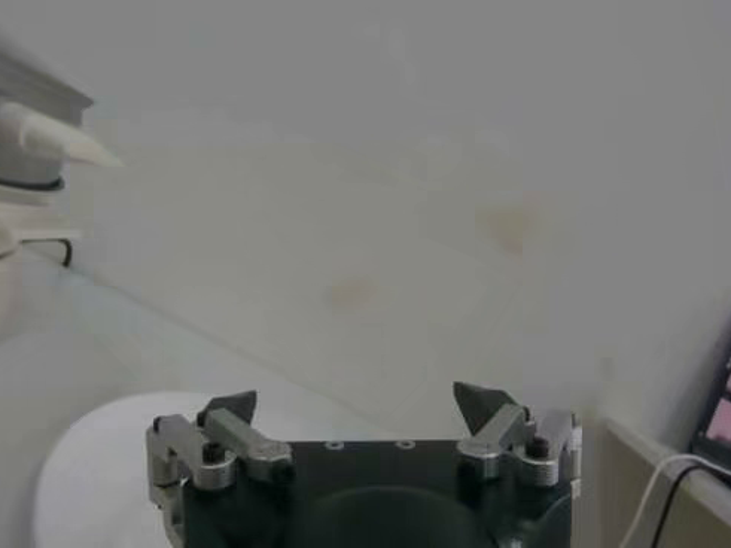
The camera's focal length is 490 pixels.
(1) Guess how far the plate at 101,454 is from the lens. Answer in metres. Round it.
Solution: About 0.32 metres.
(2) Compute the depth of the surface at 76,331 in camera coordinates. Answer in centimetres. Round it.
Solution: About 49 centimetres.
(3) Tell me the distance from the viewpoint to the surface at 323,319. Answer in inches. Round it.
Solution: About 26 inches.
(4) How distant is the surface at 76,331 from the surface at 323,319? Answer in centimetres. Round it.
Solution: About 30 centimetres.
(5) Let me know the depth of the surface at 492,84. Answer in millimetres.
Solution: About 660 millimetres.
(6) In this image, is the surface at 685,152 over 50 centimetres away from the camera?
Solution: Yes.
